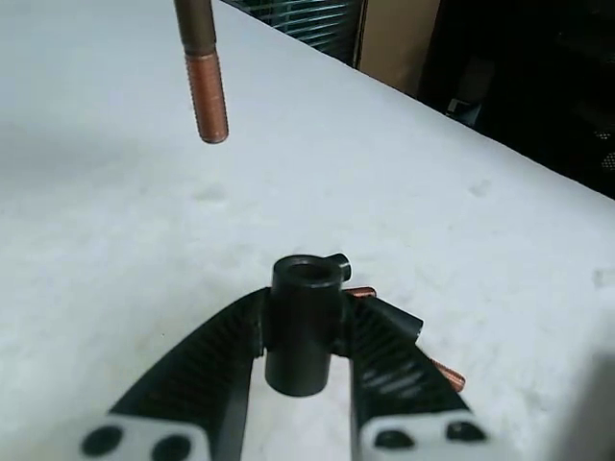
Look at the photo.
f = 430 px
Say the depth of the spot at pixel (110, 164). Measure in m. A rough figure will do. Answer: about 0.29 m
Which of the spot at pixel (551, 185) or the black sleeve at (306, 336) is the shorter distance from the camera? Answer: the black sleeve at (306, 336)
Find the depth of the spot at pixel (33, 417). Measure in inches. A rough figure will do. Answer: about 7 in
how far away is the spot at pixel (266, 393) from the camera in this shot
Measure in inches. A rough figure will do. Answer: about 8 in
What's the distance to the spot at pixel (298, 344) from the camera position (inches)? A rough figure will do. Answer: about 5 in
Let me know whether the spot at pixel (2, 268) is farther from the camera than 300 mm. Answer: no
